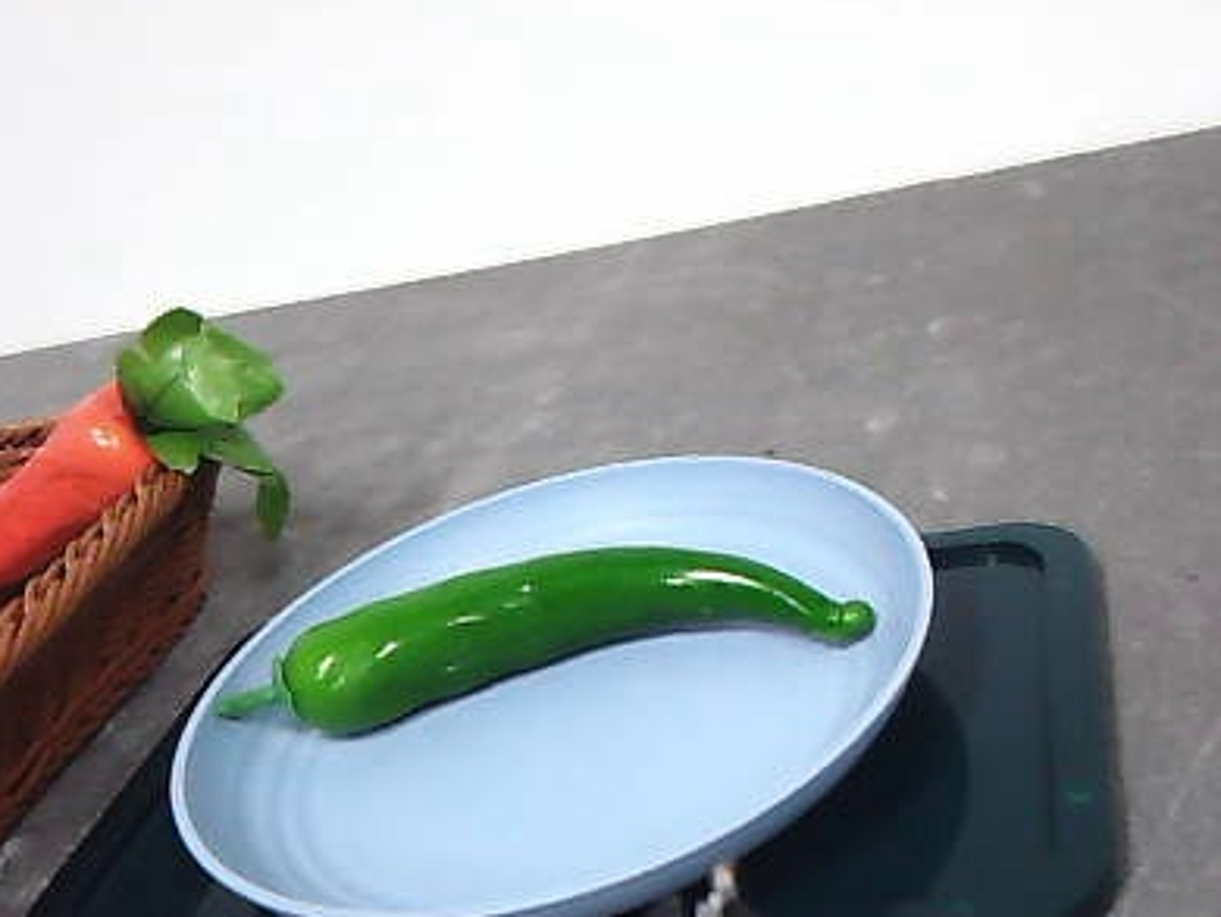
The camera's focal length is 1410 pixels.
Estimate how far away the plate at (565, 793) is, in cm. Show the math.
Actual size: about 18.9 cm
Edge pixels: (195, 854), (923, 551)
Size in pixels = sqrt((923 - 195)^2 + (854 - 551)^2) = 789 px
Distance from the camera = focal length * actual size / size in pixels = 1410 * 18.9 / 789 = 33.8 cm
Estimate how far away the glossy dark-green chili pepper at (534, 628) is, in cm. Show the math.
Actual size: about 14.4 cm
Edge pixels: (275, 676), (798, 580)
Size in pixels = sqrt((798 - 275)^2 + (676 - 580)^2) = 532 px
Distance from the camera = focal length * actual size / size in pixels = 1410 * 14.4 / 532 = 38.2 cm
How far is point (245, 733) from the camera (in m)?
0.387
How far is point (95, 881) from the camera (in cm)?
37.0
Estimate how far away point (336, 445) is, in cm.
60.0
